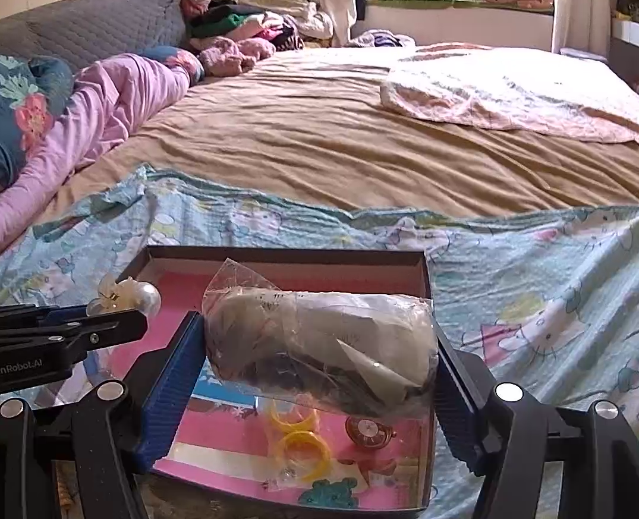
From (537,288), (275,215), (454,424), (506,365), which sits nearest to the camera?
(454,424)

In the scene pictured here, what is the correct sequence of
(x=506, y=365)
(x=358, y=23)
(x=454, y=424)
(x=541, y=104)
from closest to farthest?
(x=454, y=424) < (x=506, y=365) < (x=541, y=104) < (x=358, y=23)

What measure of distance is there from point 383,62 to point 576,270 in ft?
3.65

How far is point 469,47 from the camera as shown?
1274 millimetres

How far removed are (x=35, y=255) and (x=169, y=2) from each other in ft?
6.22

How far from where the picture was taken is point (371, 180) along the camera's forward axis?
51.9 cm

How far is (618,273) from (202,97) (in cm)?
121.2

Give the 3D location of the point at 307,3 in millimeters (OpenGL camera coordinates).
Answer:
(-67, 1659, -1951)

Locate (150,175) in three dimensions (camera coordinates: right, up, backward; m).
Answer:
(-0.327, 0.158, -0.640)

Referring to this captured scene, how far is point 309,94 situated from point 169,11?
4.642ft

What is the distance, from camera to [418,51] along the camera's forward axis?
126.3cm

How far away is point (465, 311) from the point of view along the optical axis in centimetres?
30.6

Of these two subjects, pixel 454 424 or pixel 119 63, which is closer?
pixel 454 424

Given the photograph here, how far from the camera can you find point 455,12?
2.04 metres

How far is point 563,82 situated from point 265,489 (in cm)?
119.6

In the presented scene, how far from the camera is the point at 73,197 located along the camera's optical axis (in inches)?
25.19

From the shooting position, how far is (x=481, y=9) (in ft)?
6.40

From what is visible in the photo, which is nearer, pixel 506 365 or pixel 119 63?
pixel 506 365

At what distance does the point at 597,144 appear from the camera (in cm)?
50.9

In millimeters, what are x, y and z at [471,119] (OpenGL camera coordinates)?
(296, 264, -625)

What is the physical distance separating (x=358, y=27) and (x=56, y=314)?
2832 millimetres

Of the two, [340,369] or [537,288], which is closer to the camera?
[340,369]

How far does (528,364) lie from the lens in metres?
0.24
